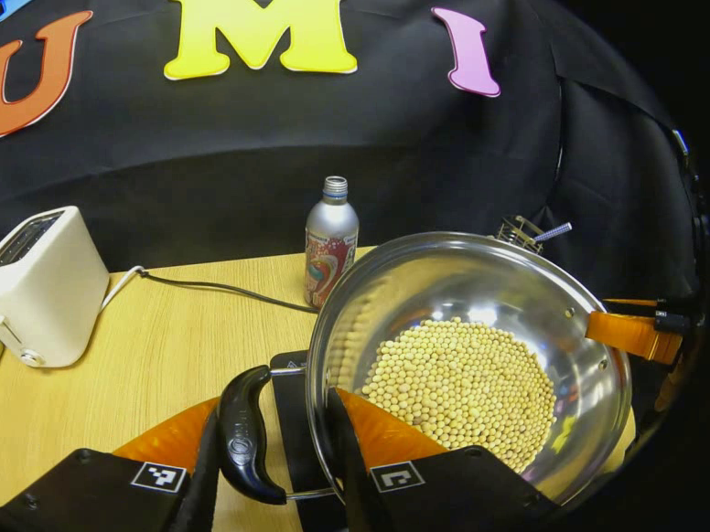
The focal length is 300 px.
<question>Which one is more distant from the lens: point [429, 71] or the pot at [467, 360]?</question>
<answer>Point [429, 71].</answer>
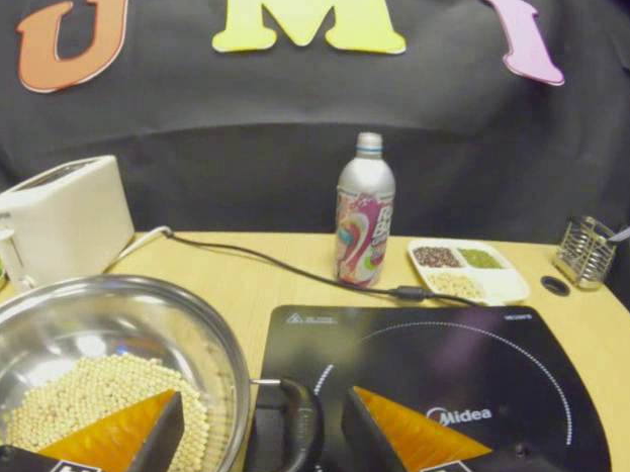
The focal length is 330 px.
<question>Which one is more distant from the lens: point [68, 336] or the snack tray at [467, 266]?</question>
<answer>The snack tray at [467, 266].</answer>
